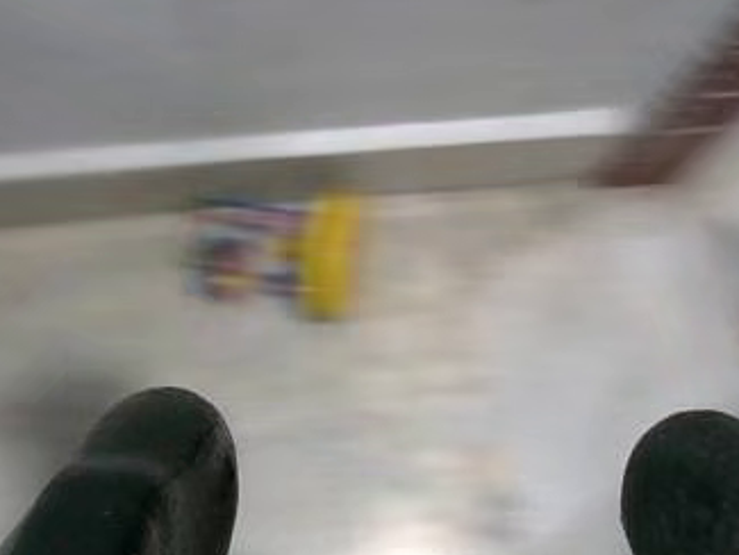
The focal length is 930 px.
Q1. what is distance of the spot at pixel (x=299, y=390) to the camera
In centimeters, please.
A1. 64.5 centimeters

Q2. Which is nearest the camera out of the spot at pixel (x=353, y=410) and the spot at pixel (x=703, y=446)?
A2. the spot at pixel (x=703, y=446)

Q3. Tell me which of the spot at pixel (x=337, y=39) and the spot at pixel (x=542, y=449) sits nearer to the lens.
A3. the spot at pixel (x=337, y=39)

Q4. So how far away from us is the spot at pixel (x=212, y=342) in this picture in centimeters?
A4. 64.8 centimeters

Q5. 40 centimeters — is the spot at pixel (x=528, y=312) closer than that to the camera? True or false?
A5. false

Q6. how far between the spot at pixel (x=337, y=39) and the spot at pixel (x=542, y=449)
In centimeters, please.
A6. 32.4 centimeters

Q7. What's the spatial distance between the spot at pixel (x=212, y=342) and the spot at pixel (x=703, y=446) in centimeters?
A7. 57.7 centimeters

